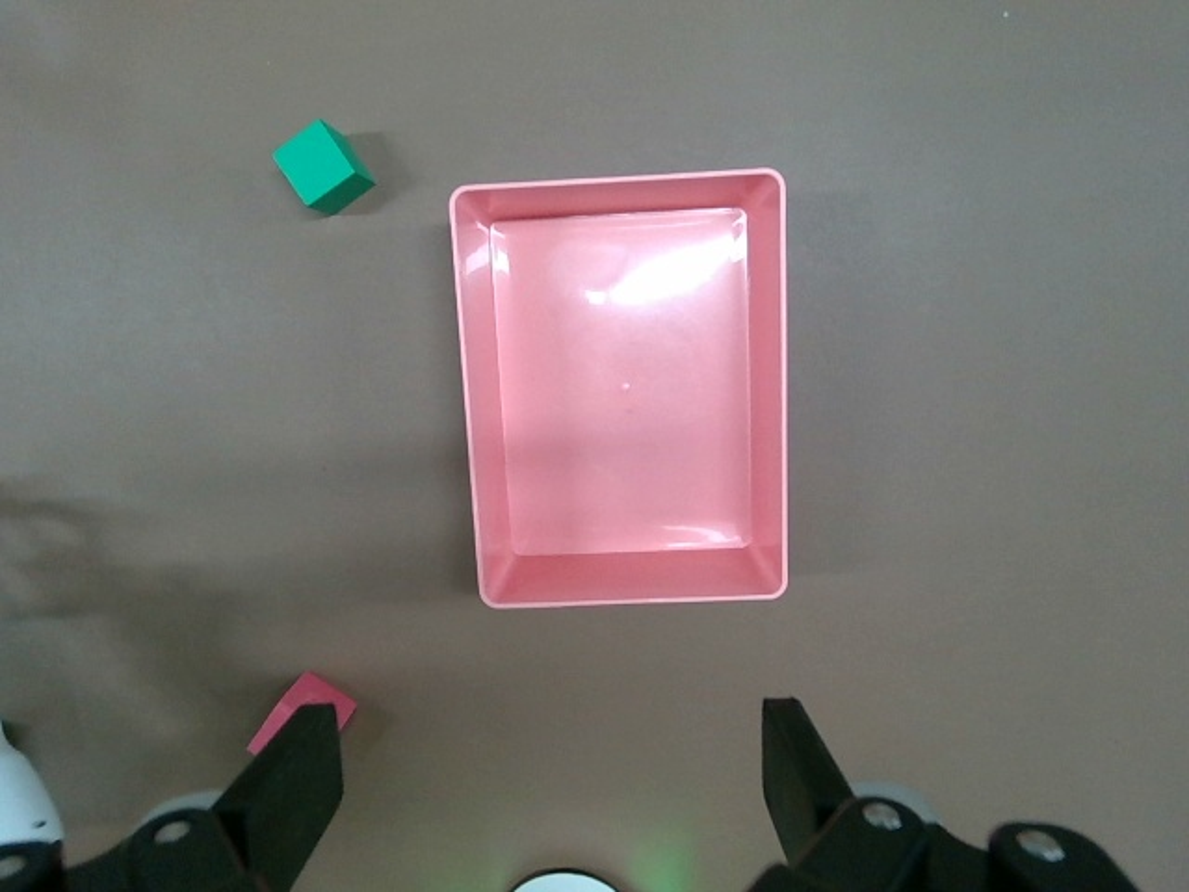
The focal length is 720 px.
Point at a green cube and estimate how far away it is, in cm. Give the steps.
Location: (322, 168)
Edges: (294, 191), (352, 147)
Apparent size = sqrt((352 - 294)^2 + (191 - 147)^2) = 73 px
Actual size: about 5.8 cm
Distance = focal length * actual size / apparent size = 720 * 5.8 / 73 = 57.2 cm
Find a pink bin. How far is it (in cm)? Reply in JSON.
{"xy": [634, 183], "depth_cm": 52.0}
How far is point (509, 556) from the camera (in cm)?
64.3
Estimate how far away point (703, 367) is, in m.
0.627
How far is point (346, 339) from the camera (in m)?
0.636
